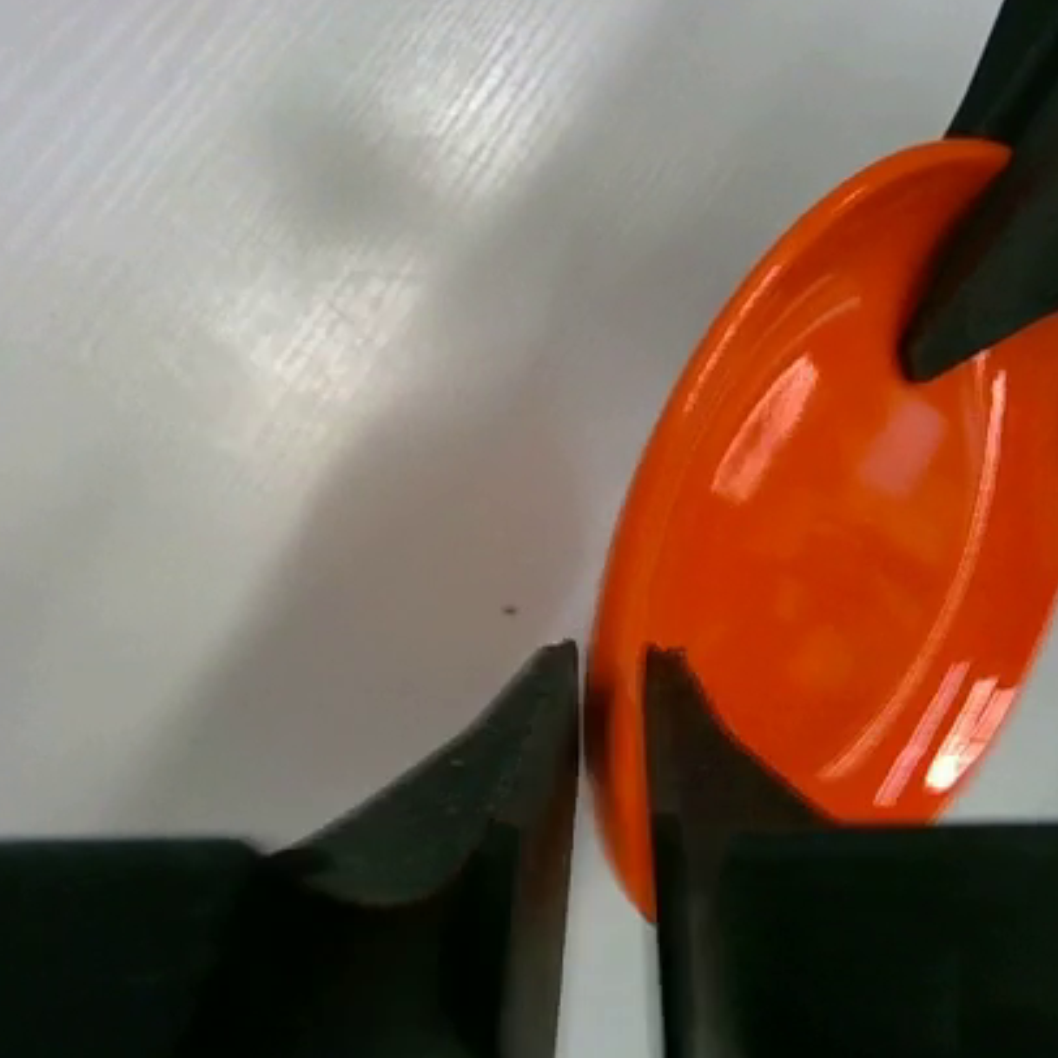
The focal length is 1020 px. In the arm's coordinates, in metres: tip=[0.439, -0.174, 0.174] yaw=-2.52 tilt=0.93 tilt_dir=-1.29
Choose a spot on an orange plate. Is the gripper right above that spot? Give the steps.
Orange plate: pixel (845, 535)
Going straight down, the gripper lands at: (610, 675)
Offset right in the image ≈ 0.058 m
Offset up in the image ≈ 0.020 m
Image right, in the arm's axes = (cos(yaw), sin(yaw)) = (cos(-2.52), sin(-2.52)) = (-0.813, -0.582)
Image up, in the arm's axes = (-sin(yaw), cos(yaw)) = (0.582, -0.813)
Move = offset right × image right + offset up × image up = 0.058 × (-0.813, -0.582) + 0.020 × (0.582, -0.813) = (-0.036, -0.050) m
Target = tip + move = (0.439, -0.174) + (-0.036, -0.050) = (0.403, -0.224) m
Length of the move = √((-0.036)² + (-0.050)²) = 0.062 m
Lined up (within 0.02 m)? 0.062 ≥ 0.02, so no
